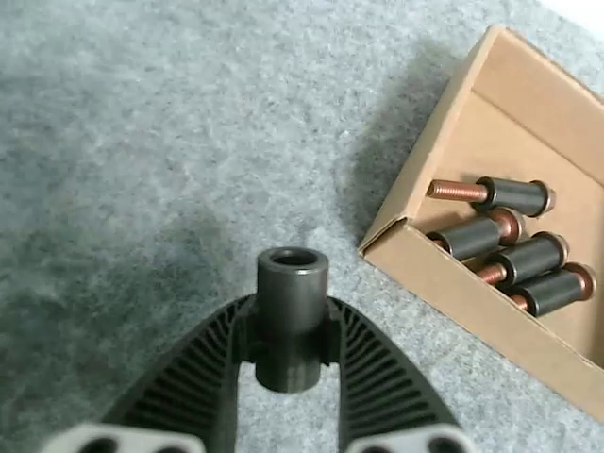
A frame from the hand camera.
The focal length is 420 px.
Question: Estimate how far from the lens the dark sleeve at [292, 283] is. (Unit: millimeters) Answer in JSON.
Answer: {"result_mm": 106}

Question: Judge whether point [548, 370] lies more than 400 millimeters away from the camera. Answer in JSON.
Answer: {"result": false}

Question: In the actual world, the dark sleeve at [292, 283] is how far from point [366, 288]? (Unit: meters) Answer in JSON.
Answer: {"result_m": 0.086}

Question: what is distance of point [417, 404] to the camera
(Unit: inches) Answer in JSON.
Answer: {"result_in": 3.3}

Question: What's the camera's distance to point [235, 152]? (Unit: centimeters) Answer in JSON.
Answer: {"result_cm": 19.0}

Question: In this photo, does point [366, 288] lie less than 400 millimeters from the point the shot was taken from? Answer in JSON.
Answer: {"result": true}

